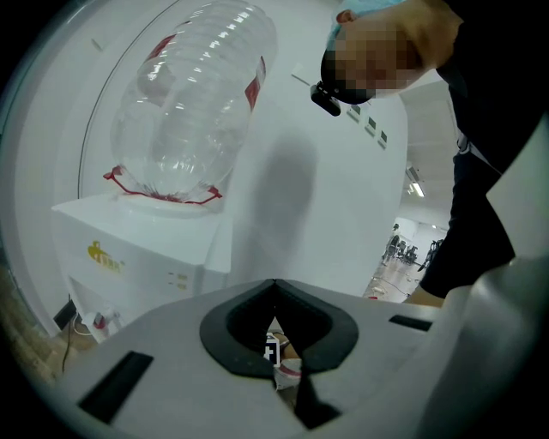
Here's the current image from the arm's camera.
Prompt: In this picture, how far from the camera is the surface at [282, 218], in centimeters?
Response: Maybe 44.0 cm.

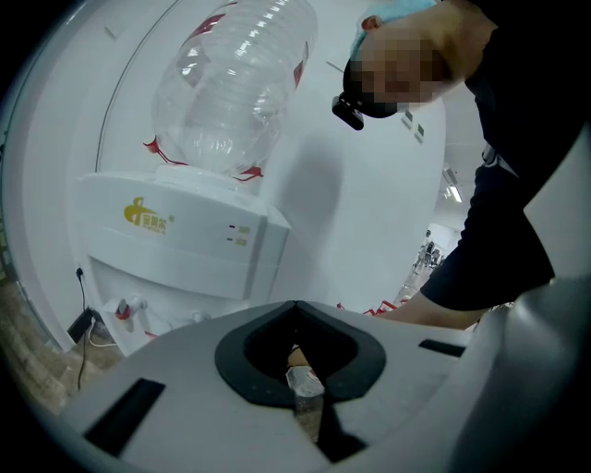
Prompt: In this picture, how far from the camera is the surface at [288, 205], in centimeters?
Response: Maybe 42.4 cm.

